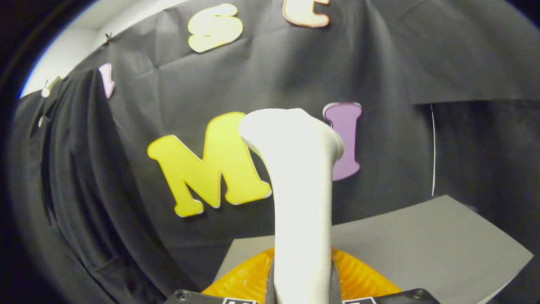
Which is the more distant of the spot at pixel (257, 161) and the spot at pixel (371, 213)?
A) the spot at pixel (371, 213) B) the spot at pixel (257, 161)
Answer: A
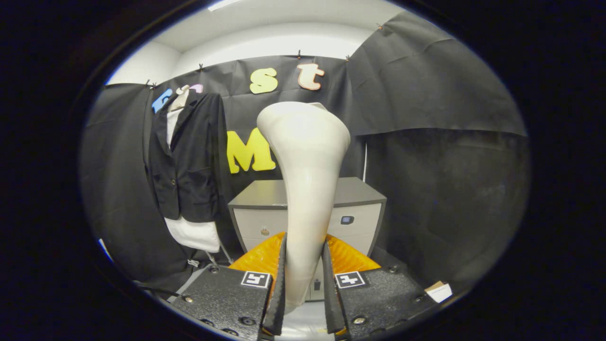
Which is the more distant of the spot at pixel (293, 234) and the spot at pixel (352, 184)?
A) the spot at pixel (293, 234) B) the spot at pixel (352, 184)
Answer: B
